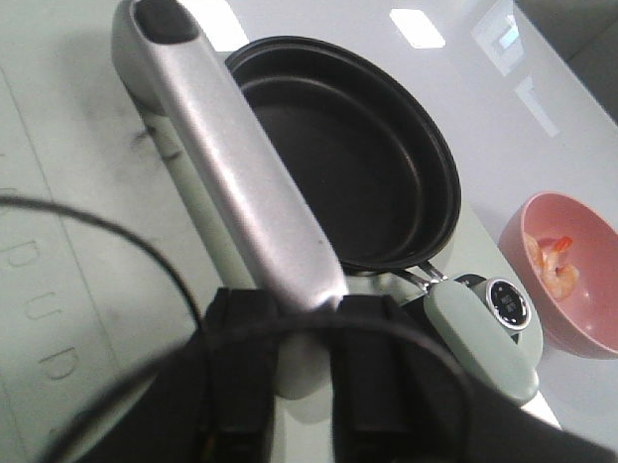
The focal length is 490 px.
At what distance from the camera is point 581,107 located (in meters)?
0.657

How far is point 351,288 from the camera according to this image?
0.255 m

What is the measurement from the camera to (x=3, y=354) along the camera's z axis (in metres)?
0.128

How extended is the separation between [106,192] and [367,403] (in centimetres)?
11.0

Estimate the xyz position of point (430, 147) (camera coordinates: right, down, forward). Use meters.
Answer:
(0.082, -0.057, 0.326)

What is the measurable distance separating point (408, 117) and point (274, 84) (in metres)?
0.097

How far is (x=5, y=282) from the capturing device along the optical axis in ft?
0.444

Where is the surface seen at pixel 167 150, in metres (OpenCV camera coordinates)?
(-0.049, -0.028, 0.166)

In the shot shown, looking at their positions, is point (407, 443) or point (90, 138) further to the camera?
point (90, 138)

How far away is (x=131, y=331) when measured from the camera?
138 mm

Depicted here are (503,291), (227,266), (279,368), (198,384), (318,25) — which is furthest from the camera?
(318,25)

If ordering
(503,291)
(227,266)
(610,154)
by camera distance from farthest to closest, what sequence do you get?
(610,154) → (503,291) → (227,266)

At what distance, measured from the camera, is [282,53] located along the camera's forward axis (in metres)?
0.295

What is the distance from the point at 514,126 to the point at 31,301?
528 millimetres

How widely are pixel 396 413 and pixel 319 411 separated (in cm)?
6.6

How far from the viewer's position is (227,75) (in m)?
0.145

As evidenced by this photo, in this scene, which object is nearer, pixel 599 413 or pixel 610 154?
pixel 599 413

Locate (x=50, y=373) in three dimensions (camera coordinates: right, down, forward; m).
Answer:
(-0.067, 0.037, 0.129)

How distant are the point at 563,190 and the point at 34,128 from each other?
1.691 ft

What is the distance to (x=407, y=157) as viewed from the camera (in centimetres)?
33.1

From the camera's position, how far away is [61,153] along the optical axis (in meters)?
0.155

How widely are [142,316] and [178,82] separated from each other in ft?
0.220

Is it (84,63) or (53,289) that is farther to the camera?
(84,63)
